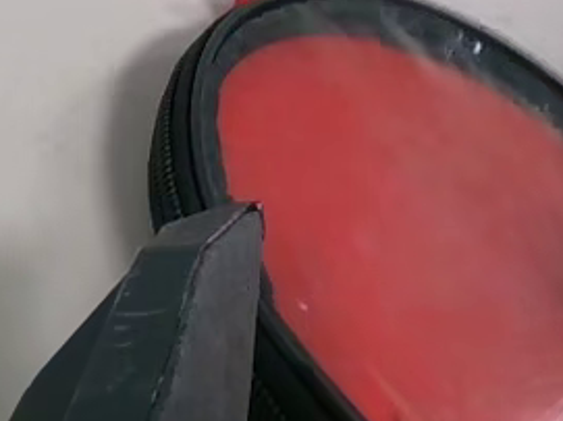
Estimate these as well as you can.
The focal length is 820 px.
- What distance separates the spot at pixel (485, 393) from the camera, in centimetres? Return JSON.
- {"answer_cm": 17.9}
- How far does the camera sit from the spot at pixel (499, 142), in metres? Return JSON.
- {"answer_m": 0.262}
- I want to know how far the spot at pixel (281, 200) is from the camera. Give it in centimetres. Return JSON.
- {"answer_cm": 18.3}
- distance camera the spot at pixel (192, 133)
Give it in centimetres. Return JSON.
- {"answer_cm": 17.2}
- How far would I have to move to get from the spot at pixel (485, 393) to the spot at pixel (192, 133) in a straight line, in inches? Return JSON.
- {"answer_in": 3.3}
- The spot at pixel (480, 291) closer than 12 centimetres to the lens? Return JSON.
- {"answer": false}
